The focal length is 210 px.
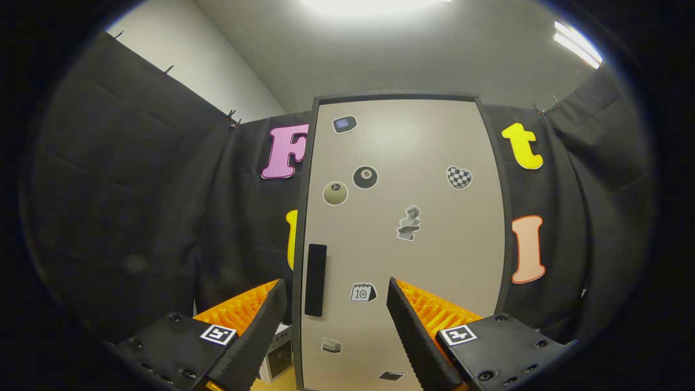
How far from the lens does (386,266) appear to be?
12.41 inches

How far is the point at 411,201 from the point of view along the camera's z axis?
1.105ft

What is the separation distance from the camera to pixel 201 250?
0.79m

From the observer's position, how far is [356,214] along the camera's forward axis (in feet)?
1.15

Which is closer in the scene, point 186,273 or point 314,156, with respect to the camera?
point 314,156

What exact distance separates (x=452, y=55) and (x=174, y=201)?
115.83 inches

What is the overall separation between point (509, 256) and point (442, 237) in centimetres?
13.4

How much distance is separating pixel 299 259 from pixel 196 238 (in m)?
0.78

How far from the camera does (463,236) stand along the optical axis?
0.30 meters

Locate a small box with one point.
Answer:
[277,358]

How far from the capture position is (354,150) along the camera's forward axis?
39.0cm

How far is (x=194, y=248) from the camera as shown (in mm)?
769

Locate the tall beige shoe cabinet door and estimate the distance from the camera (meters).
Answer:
(405, 242), 0.320 meters

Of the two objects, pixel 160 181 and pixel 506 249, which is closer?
pixel 506 249

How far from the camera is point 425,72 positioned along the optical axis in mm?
2065

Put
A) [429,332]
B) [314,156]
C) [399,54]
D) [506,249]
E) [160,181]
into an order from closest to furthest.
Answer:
[429,332]
[506,249]
[314,156]
[160,181]
[399,54]

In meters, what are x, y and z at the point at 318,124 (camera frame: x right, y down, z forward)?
(-0.061, -0.177, 0.432)

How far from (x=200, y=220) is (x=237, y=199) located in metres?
0.23

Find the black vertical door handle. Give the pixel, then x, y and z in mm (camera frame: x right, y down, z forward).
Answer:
(315, 279), at (-52, 158, 319)

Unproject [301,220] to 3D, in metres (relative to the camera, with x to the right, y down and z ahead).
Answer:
(-0.082, 0.050, 0.370)
